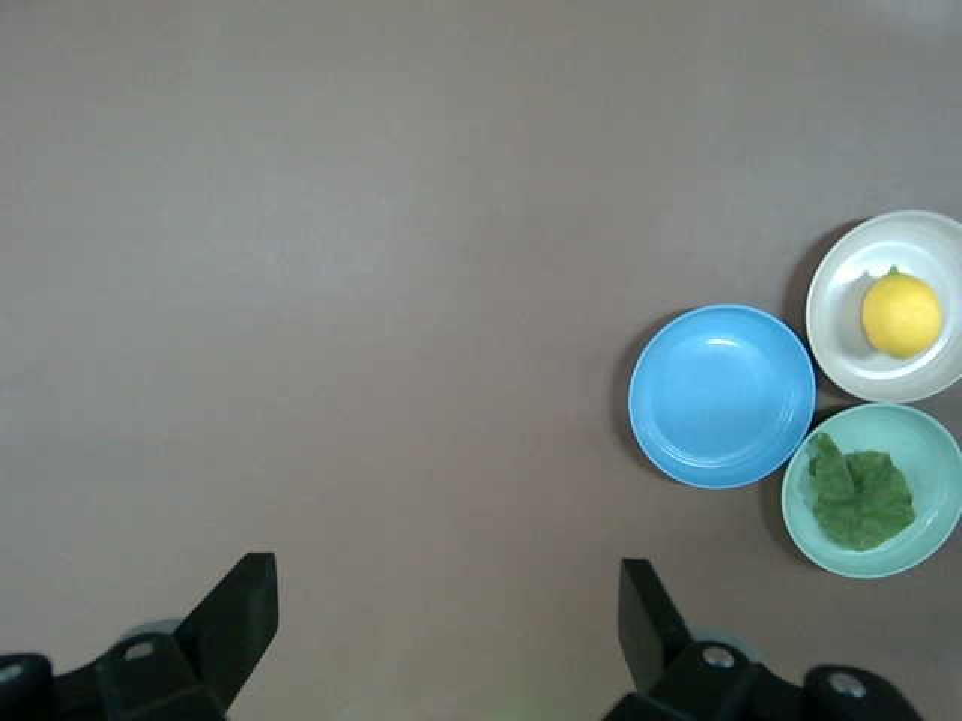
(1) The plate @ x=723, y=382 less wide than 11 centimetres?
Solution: No
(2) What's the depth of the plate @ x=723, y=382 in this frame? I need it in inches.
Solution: 24.5 inches
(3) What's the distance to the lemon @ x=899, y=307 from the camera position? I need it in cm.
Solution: 56.5 centimetres
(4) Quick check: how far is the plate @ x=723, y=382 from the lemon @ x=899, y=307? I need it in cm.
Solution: 17.7 centimetres
